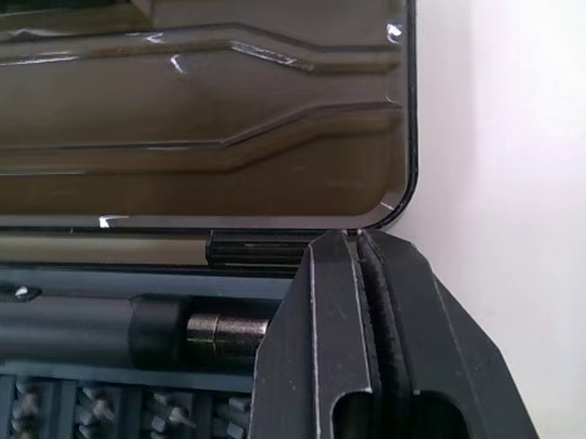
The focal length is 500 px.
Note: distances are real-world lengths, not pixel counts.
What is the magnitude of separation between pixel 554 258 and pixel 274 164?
0.073m

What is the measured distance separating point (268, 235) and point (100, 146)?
0.189 ft

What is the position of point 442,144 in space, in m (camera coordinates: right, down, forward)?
(0.039, -0.020, 0.131)

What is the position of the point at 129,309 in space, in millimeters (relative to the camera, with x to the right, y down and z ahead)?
(-39, 22, 116)

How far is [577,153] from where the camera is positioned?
12.7 cm

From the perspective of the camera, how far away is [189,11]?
0.140 m

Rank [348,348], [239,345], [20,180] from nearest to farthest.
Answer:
[348,348], [239,345], [20,180]

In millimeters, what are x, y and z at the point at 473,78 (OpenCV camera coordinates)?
(49, -38, 134)

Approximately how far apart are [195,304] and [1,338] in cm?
5.2

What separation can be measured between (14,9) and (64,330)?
10.1 cm

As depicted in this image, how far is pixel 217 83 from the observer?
0.445ft

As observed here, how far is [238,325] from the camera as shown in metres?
0.112

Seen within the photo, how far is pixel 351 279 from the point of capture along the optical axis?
7.2 centimetres

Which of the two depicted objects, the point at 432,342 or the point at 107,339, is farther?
the point at 107,339

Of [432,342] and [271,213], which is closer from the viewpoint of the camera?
[432,342]

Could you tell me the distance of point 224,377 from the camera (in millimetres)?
116

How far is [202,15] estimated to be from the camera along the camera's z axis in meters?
0.139

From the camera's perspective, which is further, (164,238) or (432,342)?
(164,238)

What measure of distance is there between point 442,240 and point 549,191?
3.0cm

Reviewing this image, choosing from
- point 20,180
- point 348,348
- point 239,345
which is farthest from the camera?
point 20,180

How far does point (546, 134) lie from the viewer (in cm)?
12.9

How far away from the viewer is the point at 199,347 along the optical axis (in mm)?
114

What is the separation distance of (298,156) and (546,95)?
67 mm
